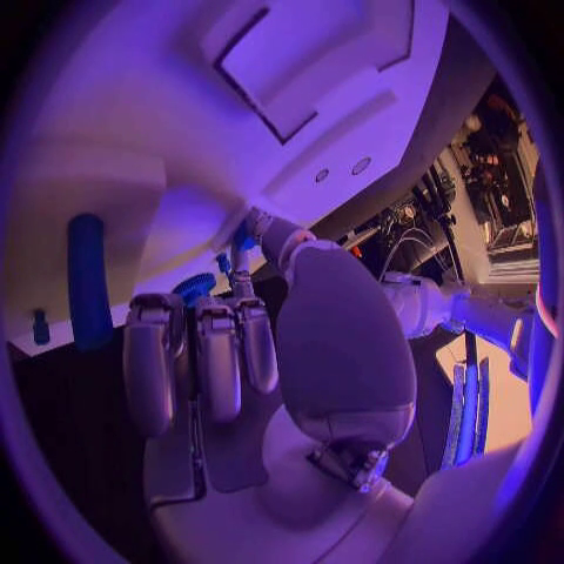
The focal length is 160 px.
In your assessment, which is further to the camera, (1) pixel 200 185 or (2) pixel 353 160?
(2) pixel 353 160

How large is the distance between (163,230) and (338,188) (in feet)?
0.546

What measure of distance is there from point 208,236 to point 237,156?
6.8cm

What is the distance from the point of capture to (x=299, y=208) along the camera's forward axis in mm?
152

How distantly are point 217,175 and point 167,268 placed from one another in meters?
0.092

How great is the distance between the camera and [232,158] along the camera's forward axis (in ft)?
0.236

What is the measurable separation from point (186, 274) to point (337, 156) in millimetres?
174

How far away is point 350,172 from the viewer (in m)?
0.130

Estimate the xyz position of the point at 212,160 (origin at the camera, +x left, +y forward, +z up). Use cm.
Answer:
(3.3, 6.6, 4.9)

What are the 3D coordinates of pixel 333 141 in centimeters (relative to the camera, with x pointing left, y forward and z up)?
(-3.6, 8.6, 7.4)

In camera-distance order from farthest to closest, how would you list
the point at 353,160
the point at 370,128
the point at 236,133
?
1. the point at 353,160
2. the point at 370,128
3. the point at 236,133

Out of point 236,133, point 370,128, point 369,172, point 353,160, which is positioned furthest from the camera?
point 369,172

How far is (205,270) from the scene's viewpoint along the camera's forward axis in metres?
0.182

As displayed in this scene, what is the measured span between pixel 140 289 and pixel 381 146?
10.05 inches

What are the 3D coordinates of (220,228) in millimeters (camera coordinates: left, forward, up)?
(49, 125, 36)

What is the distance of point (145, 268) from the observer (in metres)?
0.101

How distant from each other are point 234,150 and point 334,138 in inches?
2.58

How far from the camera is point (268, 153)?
82 mm

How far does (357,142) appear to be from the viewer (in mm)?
92

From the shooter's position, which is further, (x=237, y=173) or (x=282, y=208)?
(x=282, y=208)

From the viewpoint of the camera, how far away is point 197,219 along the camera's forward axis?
9.8 centimetres

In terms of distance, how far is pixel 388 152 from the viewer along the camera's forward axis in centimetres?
12.4
